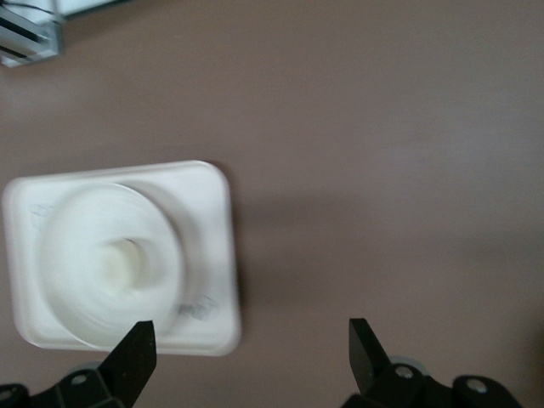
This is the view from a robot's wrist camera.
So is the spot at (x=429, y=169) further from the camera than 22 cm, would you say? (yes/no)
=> Yes.
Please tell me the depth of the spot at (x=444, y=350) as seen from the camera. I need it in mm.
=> 331
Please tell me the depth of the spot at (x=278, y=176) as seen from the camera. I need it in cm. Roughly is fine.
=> 36
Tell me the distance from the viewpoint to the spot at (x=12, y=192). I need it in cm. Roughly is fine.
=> 44
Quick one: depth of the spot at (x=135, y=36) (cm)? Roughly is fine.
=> 39
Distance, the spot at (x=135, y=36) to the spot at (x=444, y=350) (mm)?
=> 491
